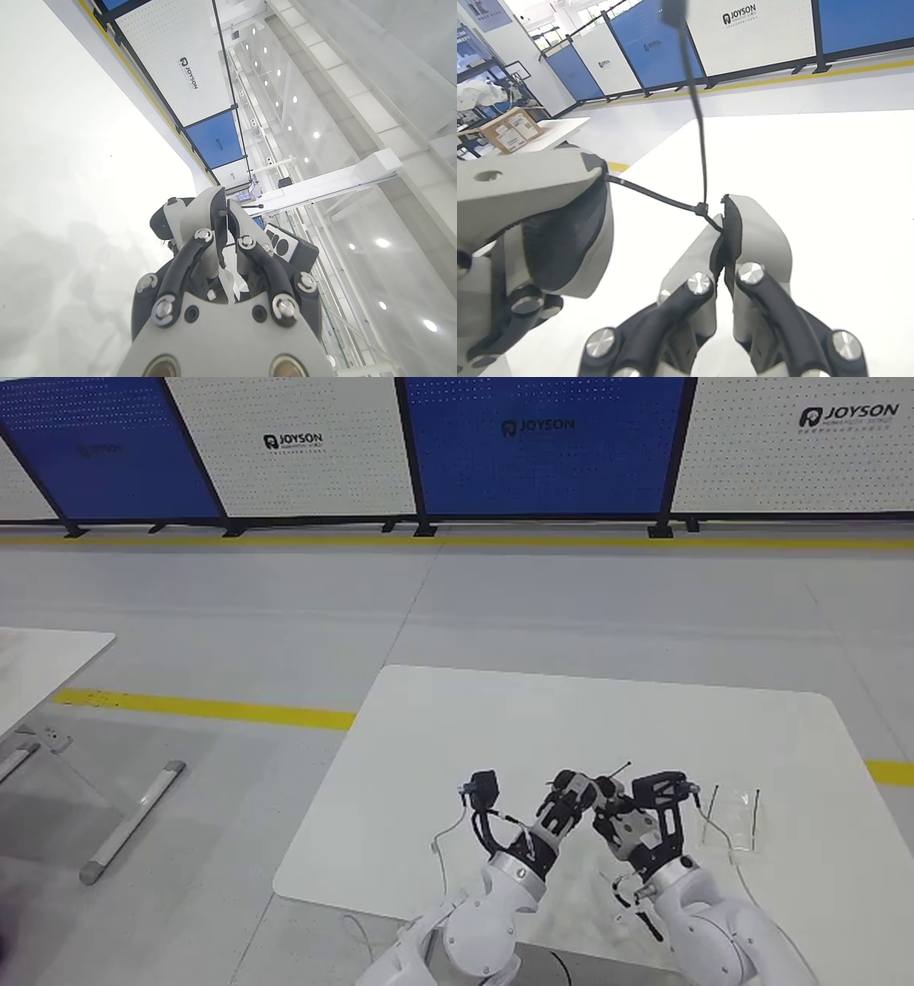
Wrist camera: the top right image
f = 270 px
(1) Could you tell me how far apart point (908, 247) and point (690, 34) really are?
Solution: Point (908, 247) and point (690, 34) are 2.966 m apart.
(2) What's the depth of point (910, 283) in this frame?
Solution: Point (910, 283) sits 0.176 m from the camera.
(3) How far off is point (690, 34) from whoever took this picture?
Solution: Point (690, 34) lies at roughly 2.724 m from the camera.
